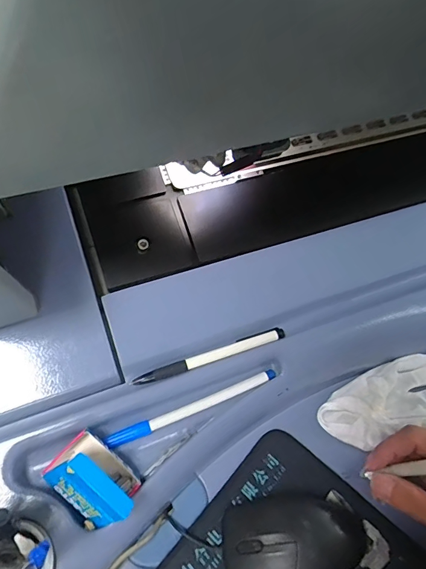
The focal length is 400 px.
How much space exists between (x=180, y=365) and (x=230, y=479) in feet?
0.364

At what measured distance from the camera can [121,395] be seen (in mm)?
322

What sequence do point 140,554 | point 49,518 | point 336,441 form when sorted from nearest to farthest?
point 49,518
point 140,554
point 336,441

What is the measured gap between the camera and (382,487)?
30.1 cm

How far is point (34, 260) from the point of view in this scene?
1.087 ft

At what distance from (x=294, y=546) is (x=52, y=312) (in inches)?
10.04

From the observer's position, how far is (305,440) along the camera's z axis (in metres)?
0.368

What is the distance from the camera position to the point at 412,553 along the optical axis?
1.061ft

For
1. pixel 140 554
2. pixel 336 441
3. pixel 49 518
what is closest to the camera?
pixel 49 518

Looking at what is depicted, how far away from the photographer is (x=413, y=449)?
0.303 m

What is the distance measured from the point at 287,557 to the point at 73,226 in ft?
1.002

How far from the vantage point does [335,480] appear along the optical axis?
0.349 m

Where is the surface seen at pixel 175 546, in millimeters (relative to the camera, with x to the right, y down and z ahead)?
(-30, 205, 316)

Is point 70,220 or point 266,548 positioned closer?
point 266,548

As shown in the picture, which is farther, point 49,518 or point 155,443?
point 155,443

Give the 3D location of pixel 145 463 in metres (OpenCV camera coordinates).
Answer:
(-0.054, 0.142, 0.318)

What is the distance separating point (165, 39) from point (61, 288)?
0.576 metres

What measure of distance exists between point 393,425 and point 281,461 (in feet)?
0.359

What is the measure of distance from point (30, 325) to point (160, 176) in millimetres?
170

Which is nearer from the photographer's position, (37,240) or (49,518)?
(49,518)

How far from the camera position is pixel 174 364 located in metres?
0.328

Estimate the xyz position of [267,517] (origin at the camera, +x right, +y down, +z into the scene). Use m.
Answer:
(0.042, 0.178, 0.307)

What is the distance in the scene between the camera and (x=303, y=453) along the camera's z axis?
1.188 feet
